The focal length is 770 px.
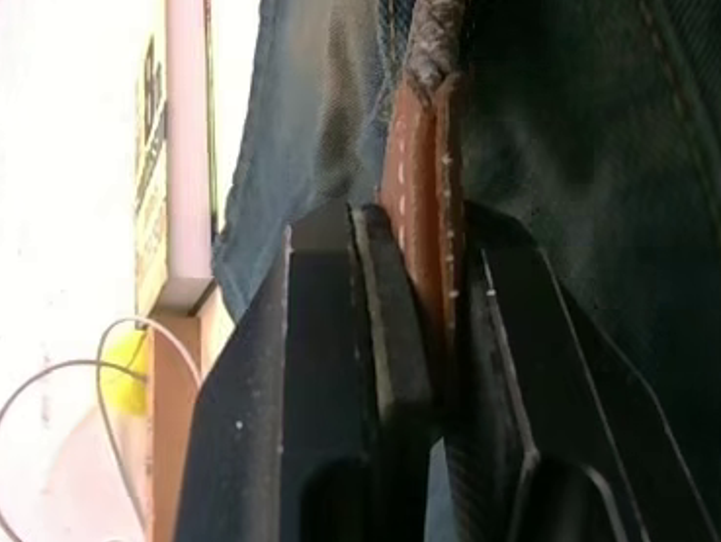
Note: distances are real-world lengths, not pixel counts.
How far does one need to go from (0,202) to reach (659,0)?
0.636 m

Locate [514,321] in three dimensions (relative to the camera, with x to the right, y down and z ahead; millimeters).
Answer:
(13, 4, 68)

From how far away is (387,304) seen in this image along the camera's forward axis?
0.071 m

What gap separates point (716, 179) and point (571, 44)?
2.7 centimetres

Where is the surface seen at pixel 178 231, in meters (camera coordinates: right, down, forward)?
(-0.119, -0.026, 0.504)

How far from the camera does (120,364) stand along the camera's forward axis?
0.598m

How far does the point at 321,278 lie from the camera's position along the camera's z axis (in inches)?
2.72

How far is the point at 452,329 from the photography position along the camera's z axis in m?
0.073

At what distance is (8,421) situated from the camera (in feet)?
1.885

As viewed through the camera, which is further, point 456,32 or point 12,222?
point 12,222

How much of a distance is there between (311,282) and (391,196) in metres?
0.016

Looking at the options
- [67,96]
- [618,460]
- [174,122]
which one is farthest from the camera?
[67,96]

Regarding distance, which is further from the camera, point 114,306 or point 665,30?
point 114,306

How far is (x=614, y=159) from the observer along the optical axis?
0.105 meters

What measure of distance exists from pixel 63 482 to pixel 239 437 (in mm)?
564

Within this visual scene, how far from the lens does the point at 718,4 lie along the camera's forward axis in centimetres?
9.3

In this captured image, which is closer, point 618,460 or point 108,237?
point 618,460

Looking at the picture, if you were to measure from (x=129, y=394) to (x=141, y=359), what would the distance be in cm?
2.8

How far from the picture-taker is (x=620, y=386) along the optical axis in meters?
0.066

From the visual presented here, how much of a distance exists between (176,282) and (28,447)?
0.188 metres

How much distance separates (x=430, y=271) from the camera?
7.4 cm

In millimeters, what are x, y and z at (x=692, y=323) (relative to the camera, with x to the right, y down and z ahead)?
(41, 6, 97)

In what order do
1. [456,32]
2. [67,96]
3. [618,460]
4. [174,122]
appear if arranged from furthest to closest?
[67,96] > [174,122] > [456,32] > [618,460]
